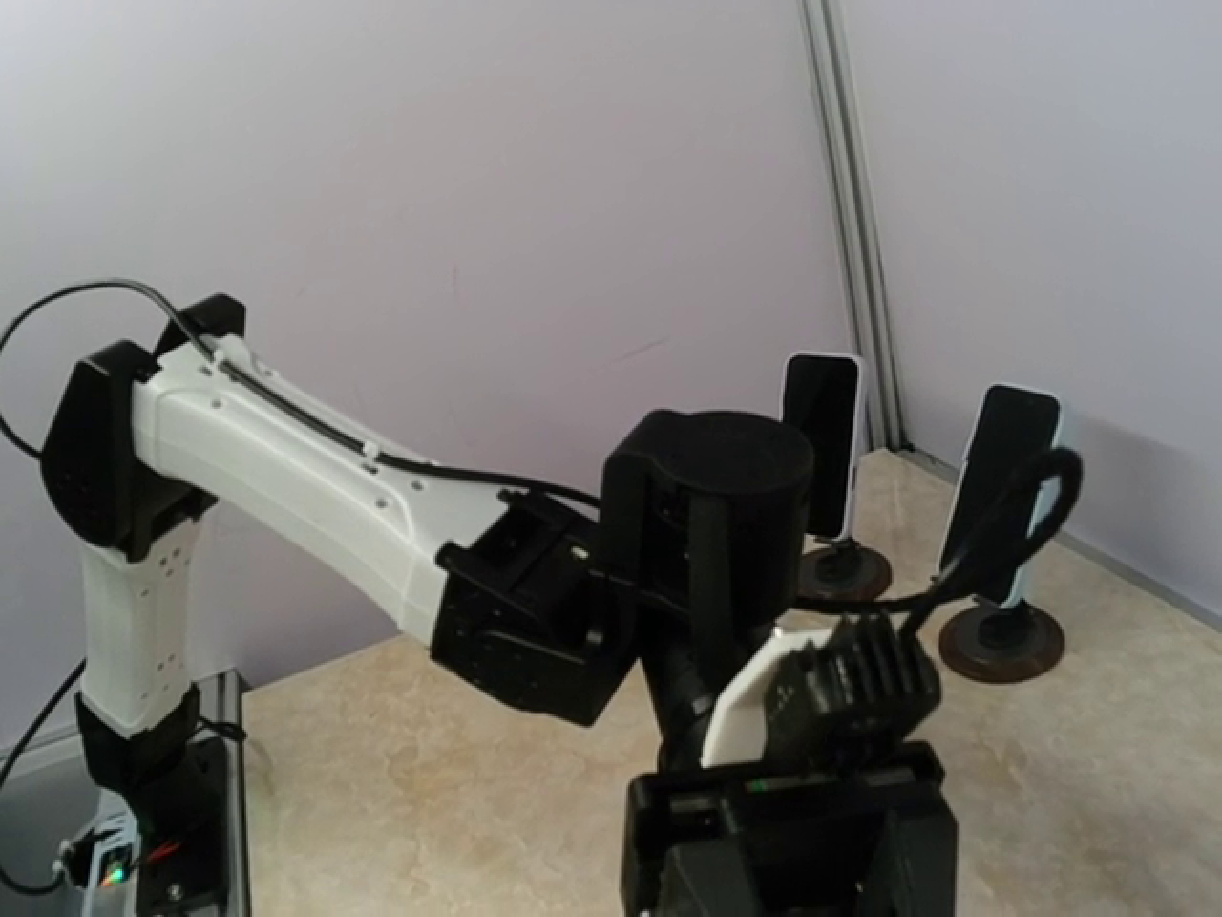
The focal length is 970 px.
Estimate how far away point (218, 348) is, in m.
0.437
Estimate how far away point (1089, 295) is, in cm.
71.0
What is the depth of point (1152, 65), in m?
0.573
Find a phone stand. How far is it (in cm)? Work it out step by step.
Position in the image: (990, 644)
Edges: (940, 639), (1064, 644)
Span in pixels = sqrt((1064 - 940)**2 + (644 - 639)**2) = 124 px
Real span ~ 9.2 cm
Depth = focal length * real span / span in pixels = 970 * 9.2 / 124 = 72.0 cm
